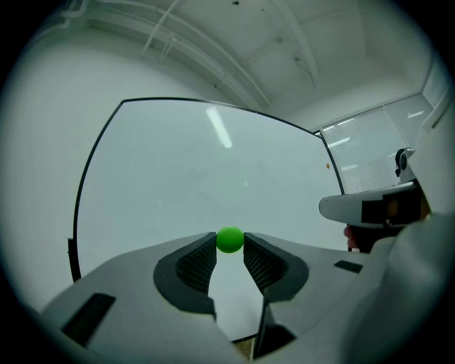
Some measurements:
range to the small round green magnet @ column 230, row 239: 0.097 m.
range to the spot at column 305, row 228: 0.322 m.
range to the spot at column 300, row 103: 1.618 m.
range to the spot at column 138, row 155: 0.248 m.
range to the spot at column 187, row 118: 0.336 m.
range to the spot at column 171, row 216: 0.228 m.
